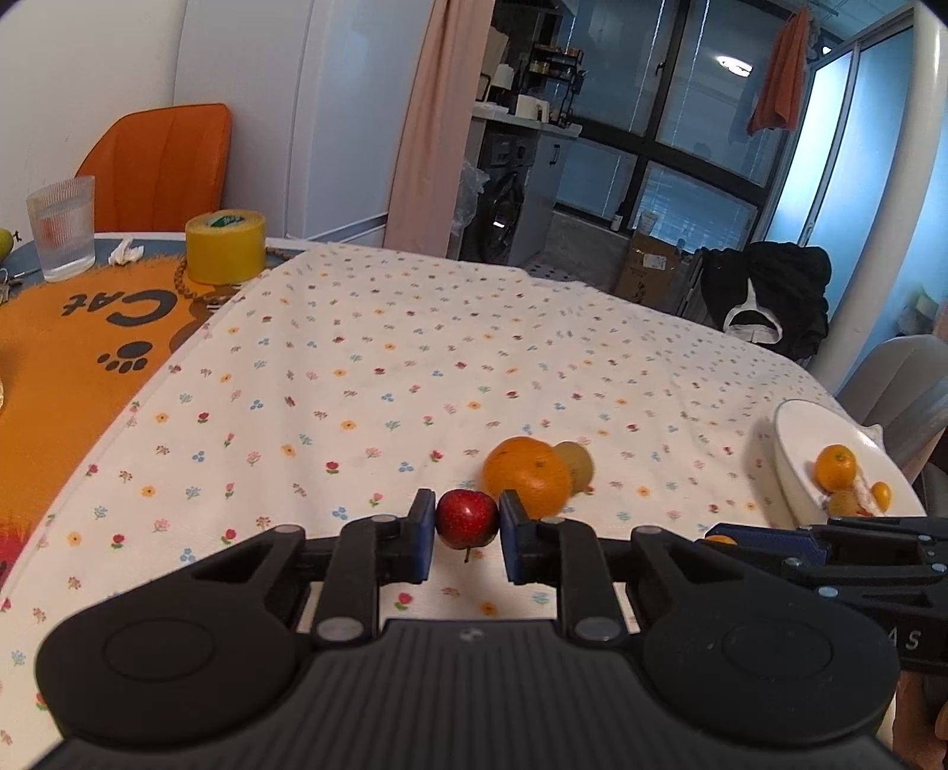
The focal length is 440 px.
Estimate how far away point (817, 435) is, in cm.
30.3
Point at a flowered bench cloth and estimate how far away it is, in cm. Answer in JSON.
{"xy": [360, 378], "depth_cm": 27.3}
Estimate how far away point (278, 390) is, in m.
0.224
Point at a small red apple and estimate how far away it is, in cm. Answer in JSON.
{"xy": [466, 514], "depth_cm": 13.6}
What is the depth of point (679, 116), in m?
2.033
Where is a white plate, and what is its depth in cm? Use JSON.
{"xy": [804, 426], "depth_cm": 30.2}
